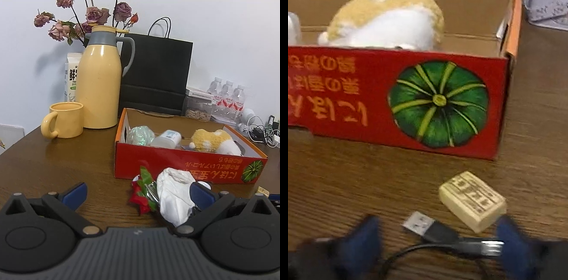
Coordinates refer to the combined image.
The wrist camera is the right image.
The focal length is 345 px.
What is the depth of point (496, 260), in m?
0.16
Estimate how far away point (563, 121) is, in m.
0.26
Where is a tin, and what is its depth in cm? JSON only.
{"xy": [566, 12], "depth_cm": 43.9}
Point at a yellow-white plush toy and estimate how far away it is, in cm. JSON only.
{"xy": [386, 21], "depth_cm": 23.0}
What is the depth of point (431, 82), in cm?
19.1
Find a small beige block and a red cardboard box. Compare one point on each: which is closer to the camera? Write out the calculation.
Small beige block: at (473, 201), depth: about 17.5 cm
Red cardboard box: at (344, 90), depth: about 20.8 cm
Depths: 17.5 < 20.8
Answer: small beige block
